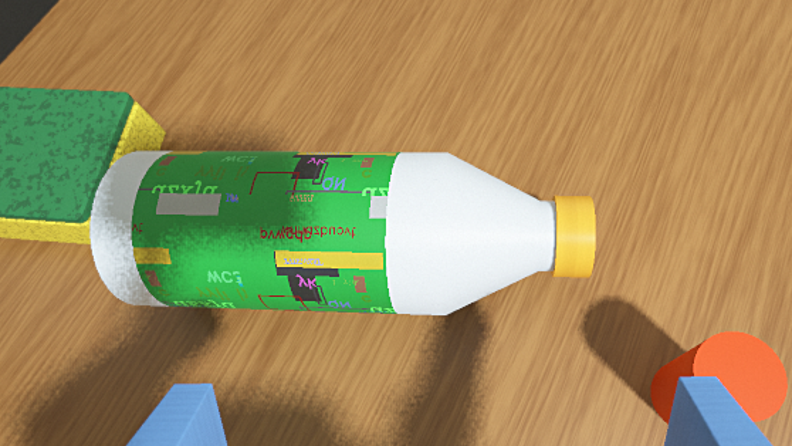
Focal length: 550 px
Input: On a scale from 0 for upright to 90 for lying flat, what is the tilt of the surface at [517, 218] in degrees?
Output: 63 deg
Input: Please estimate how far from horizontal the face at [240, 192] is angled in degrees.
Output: 2 deg
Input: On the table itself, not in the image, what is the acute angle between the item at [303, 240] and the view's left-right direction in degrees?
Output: 5 deg
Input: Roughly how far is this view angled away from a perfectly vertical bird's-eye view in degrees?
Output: 26 deg
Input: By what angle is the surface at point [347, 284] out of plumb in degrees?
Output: 31 deg
